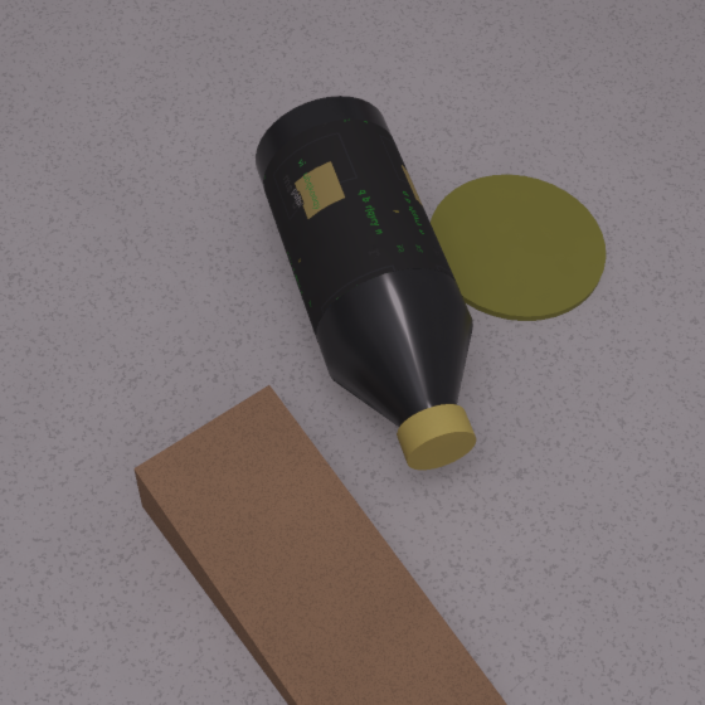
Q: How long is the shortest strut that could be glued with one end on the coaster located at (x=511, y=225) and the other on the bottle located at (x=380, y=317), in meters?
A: 0.016
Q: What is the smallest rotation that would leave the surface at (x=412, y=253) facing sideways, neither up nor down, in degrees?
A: 71
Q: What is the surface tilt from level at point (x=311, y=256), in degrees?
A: 57
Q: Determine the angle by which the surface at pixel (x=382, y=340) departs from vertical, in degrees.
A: 49
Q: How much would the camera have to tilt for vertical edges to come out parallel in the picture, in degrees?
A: 57
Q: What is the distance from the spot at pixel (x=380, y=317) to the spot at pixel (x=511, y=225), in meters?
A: 0.134
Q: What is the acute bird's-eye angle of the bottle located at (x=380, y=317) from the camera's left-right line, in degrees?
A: 73
